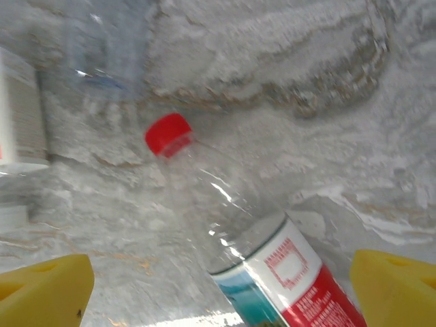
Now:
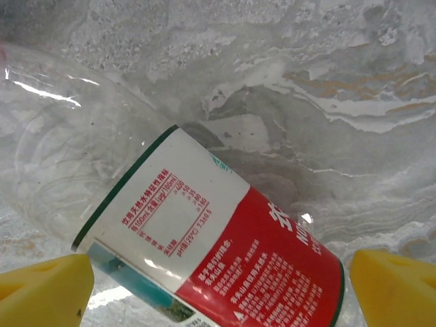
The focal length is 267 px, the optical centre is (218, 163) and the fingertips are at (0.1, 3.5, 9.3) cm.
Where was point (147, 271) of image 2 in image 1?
[270, 295]
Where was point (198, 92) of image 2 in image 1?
[288, 191]
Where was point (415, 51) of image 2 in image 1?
[422, 199]
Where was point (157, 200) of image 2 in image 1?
[283, 254]
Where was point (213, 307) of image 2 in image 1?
out of view
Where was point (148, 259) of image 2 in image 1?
[273, 288]
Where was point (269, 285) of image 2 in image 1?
[334, 322]
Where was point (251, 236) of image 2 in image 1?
[326, 289]
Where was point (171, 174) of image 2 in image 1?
[291, 242]
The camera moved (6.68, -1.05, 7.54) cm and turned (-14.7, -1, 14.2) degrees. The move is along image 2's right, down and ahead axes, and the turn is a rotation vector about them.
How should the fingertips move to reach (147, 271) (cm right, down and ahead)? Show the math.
Same point in image 1: (270, 295)
Lens distortion: small
With the camera's turn undone = (270, 295) rotated by (14.7, 1, -14.2) degrees = (291, 203)
Disparity in x = 291 - 147 = 144 px
Pixels from centre = 291 - 218 = 73 px
Depth = (focal length * move right - pixels from centre * move ahead) / disparity = (267 * 6.68 - 73 * 7.54) / 144 = (1783.56 - 550.42) / 144 = 1233.14 / 144 = 8.6 cm
Right of the camera = (x - centre x) * depth / focal length = (147 - 218) * 8.6 / 267 = -2.3 cm
Down from the camera = (y - centre y) * depth / focal length = (271 - 163) * 8.6 / 267 = 3.5 cm
From the fingertips = (right, down, depth) - fingertips = (-2.3, 3.5, 8.6) - (0.1, 3.5, 9.3) = (-2.4, 0.0, -0.7) cm
Is that point where the fingertips would close? maybe
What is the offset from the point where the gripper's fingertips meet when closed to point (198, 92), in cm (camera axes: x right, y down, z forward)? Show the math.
Same point in image 1: (288, 191)
Lens distortion: small
With the camera's turn undone = (288, 191) rotated by (14.7, 1, -14.2) degrees = (290, 104)
Disparity in x = 290 - 198 = 92 px
Pixels from centre = 290 - 218 = 72 px
Depth = (focal length * move right - pixels from centre * move ahead) / disparity = (267 * 6.68 - 72 * 7.54) / 92 = (1783.56 - 542.88) / 92 = 1240.68 / 92 = 13.5 cm
Right of the camera = (x - centre x) * depth / focal length = (198 - 218) * 13.5 / 267 = -1.0 cm
Down from the camera = (y - centre y) * depth / focal length = (92 - 163) * 13.5 / 267 = -3.6 cm
From the fingertips = (right, down, depth) - fingertips = (-1.0, -3.6, 13.5) - (0.1, 3.5, 9.3) = (-1.1, -7.1, 4.2) cm
Is that point where the fingertips would close? no
